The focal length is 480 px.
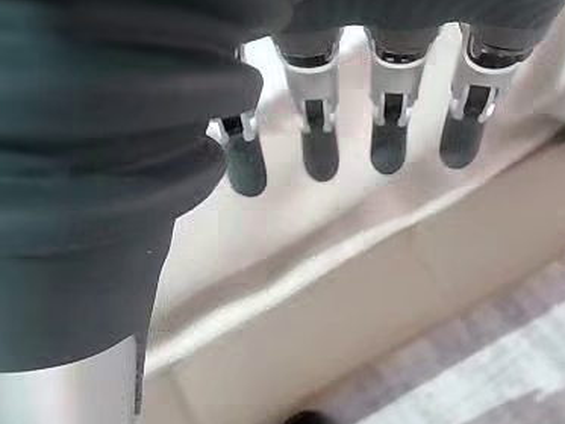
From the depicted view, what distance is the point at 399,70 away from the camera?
0.148 metres

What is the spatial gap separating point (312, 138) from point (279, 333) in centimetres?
22.3

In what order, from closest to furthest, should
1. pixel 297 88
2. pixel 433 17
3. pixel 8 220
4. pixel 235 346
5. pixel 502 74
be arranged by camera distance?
pixel 8 220 < pixel 433 17 < pixel 502 74 < pixel 297 88 < pixel 235 346

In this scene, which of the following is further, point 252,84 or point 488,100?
point 488,100

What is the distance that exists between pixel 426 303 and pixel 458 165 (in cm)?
21.8

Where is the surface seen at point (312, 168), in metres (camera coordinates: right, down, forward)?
(0.012, -0.017, 0.190)

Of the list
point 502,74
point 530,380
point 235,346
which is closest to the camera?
point 502,74

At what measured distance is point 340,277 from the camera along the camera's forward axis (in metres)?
0.373

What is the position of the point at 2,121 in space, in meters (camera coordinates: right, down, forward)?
(-0.027, -0.008, 0.051)

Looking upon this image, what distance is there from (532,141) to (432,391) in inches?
10.68

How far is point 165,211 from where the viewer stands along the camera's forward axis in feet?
0.204

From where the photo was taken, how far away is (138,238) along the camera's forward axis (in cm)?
6.1

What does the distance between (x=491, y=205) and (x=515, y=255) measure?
0.047 meters

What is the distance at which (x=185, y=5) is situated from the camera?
0.056m

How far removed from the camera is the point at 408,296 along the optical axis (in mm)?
362

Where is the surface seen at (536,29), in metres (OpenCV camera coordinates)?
(0.058, -0.041, 0.107)

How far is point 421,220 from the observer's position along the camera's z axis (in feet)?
1.266

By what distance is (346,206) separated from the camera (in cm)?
37.6

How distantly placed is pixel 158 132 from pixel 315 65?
10.1 cm

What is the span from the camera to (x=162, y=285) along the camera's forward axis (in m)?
0.354

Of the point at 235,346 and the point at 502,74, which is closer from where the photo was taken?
the point at 502,74

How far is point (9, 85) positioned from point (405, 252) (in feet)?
1.158

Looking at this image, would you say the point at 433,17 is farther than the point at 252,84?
Yes
